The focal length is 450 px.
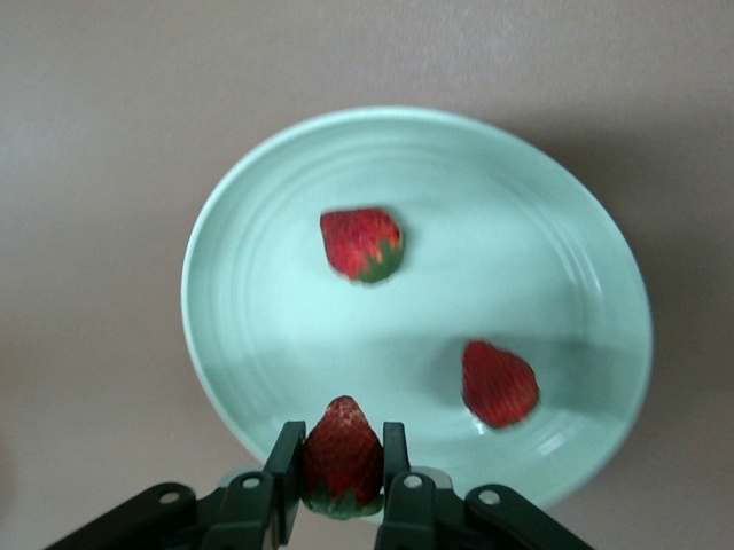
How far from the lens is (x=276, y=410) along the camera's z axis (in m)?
0.233

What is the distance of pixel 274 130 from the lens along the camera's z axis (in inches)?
7.52

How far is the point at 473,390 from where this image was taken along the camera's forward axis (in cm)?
19.1

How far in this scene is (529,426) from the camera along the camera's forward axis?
0.206 m

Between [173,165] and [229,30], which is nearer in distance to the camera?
[229,30]

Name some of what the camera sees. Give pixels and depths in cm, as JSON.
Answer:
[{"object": "plate", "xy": [276, 345], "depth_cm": 22.4}]

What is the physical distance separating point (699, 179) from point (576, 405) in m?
0.101

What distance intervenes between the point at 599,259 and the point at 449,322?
6.7 cm

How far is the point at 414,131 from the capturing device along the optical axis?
16.4 cm

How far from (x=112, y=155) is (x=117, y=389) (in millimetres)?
145

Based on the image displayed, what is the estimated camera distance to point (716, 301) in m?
0.174

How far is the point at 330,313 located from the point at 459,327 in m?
0.060

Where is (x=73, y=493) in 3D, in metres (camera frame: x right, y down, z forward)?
(-0.219, 0.158, 0.325)

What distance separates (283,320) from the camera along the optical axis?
8.60 inches

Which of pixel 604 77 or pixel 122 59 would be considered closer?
pixel 604 77

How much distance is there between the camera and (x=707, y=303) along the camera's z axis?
176 mm

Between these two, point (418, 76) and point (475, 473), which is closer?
point (418, 76)

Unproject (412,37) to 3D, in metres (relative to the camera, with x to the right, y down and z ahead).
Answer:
(0.016, -0.091, 0.165)
